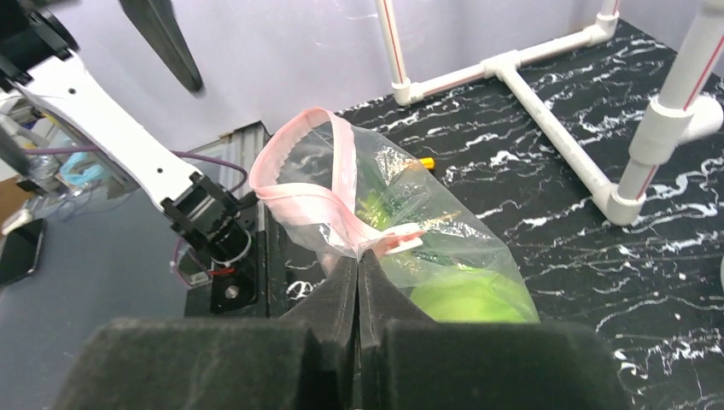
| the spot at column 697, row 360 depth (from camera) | 13 in |
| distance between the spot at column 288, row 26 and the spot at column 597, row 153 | 21 in |
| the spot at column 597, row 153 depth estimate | 20 in |
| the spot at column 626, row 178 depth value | 15 in |
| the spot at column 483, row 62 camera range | 26 in |
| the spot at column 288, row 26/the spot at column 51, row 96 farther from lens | the spot at column 288, row 26 |
